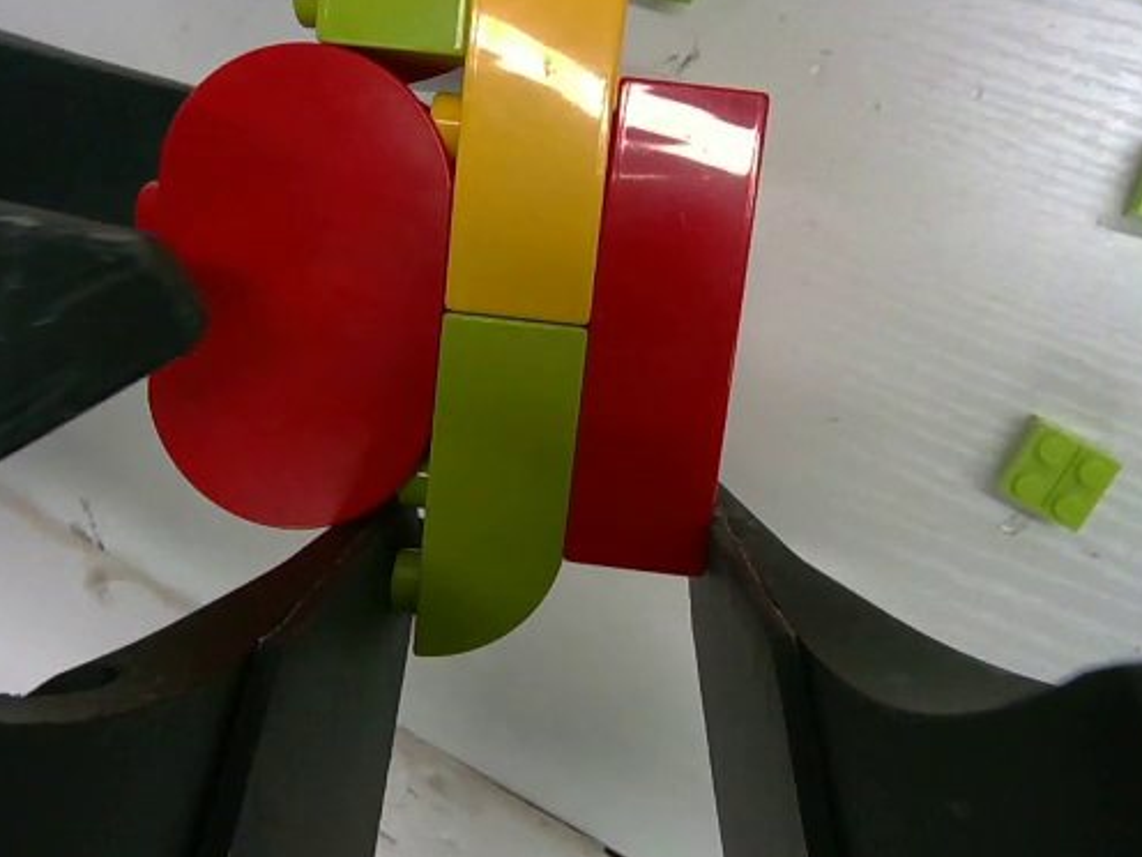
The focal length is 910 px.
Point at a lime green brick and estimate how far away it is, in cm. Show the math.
Pixel: (1057, 475)
Edges: (1038, 513), (1079, 438)
Size in pixels = √((1079 - 1038)² + (513 - 438)²) = 85 px
Actual size ≈ 1.6 cm
Distance from the camera = focal length × actual size / size in pixels = 910 × 1.6 / 85 = 17.1 cm
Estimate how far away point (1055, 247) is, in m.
0.179
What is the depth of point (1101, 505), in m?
0.181
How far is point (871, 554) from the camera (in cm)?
19.7
